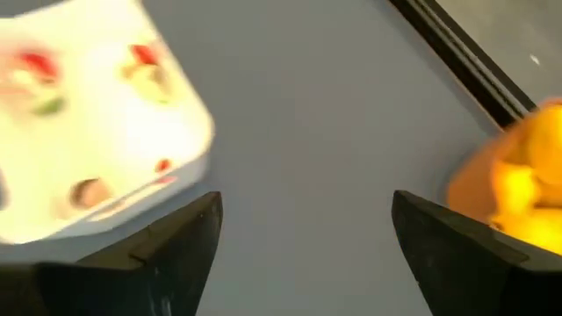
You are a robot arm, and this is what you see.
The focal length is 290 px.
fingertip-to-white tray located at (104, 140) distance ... 23.3 cm
